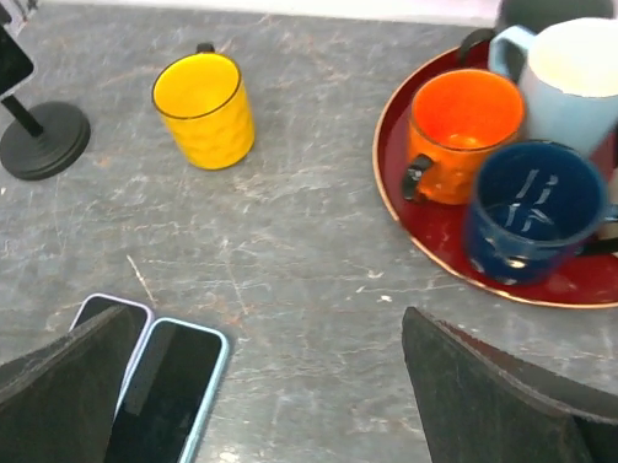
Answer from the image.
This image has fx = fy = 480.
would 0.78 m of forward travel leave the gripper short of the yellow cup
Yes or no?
no
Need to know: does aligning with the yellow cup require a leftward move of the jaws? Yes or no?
yes
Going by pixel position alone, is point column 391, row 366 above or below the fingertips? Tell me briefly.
In the image, point column 391, row 366 is below the fingertips.
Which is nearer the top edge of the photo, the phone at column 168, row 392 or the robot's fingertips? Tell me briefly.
The robot's fingertips are closer to the top edge than the phone at column 168, row 392.
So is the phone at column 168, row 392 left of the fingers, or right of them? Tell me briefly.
I'd say left.
